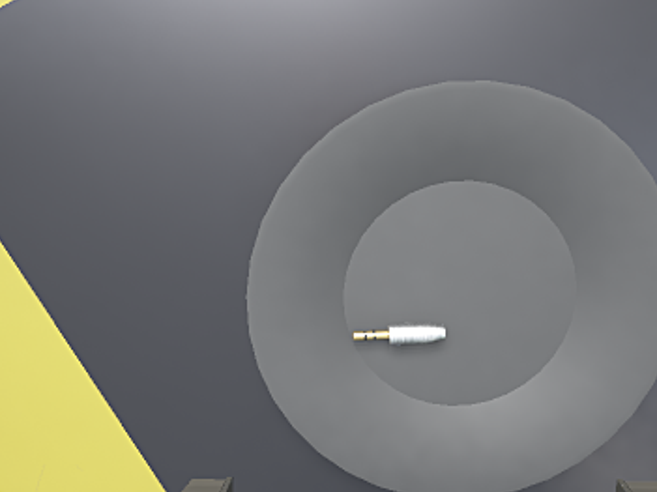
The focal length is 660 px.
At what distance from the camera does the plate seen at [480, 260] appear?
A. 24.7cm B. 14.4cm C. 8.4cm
A
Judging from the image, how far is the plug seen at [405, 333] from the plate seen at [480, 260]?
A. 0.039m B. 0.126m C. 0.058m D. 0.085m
A
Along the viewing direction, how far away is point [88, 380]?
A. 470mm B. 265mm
B
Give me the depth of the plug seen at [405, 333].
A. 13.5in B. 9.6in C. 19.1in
B
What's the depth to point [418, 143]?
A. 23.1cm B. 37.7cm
A
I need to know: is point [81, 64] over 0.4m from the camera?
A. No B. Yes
A
